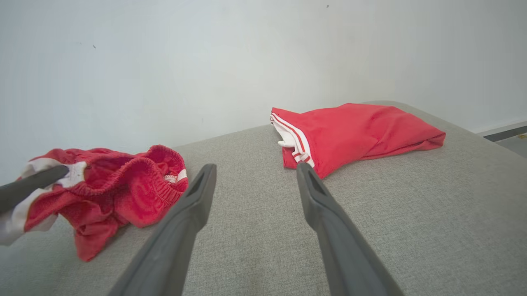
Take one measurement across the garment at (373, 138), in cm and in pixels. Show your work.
Real span ≈ 21.1 cm
Opposite edges: (279, 144), (445, 134)
Span in pixels = sqrt((445 - 279)^2 + (144 - 134)^2) = 166 px
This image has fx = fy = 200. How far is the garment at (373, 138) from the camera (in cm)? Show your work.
Depth = focal length * real span / span in pixels = 200 * 21.1 / 166 = 25.4 cm
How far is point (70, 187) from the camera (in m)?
0.182
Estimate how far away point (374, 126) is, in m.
0.269
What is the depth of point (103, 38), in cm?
45.9
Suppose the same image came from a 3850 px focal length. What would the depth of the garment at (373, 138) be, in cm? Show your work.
Depth = focal length * real span / span in pixels = 3850 * 21.1 / 166 = 489.4 cm
